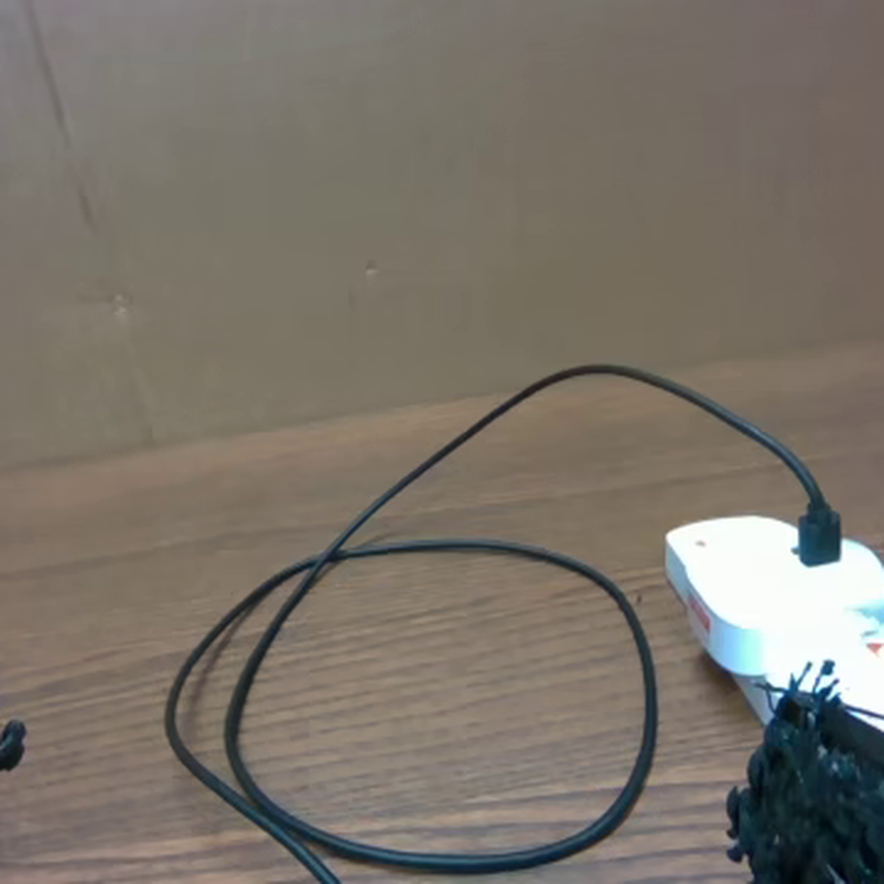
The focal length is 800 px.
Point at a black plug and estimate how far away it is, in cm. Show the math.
Location: (821, 519)
Endpoints: (820, 502), (820, 563)
Apparent size = 563 - 502 = 61 px
True size ≈ 2.4 cm
Depth = focal length × true size / apparent size = 800 × 2.4 / 61 = 31.5 cm
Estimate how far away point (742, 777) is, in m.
0.291
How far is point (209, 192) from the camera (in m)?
0.568
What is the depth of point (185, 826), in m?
0.321
